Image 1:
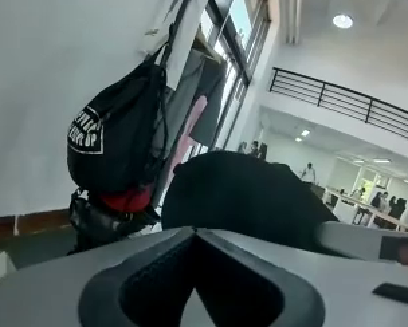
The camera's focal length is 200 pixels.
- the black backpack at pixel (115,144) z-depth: 557 mm
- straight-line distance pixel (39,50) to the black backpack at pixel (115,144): 665 mm
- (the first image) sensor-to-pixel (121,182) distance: 601 mm
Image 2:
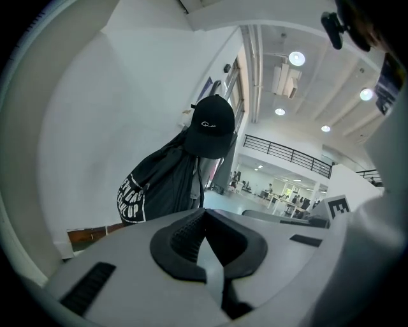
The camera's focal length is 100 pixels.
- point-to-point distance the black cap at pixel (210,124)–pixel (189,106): 948 mm
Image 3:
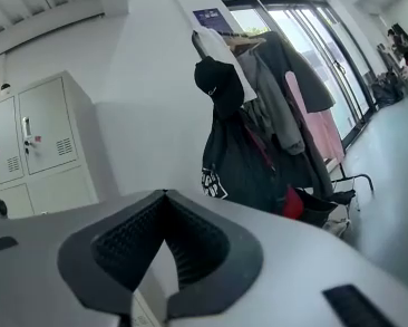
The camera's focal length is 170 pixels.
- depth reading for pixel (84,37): 917 mm
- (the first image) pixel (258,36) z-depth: 4497 mm
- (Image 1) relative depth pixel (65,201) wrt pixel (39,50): 520 mm
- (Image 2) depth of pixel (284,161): 4595 mm
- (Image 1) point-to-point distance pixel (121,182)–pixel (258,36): 5373 mm
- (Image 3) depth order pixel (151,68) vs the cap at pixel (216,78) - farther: Pixel (151,68)
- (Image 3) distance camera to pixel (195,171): 1217 mm
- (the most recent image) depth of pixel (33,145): 522 mm
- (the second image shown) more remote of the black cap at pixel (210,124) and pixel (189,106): Pixel (189,106)
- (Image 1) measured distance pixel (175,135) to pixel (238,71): 3570 mm
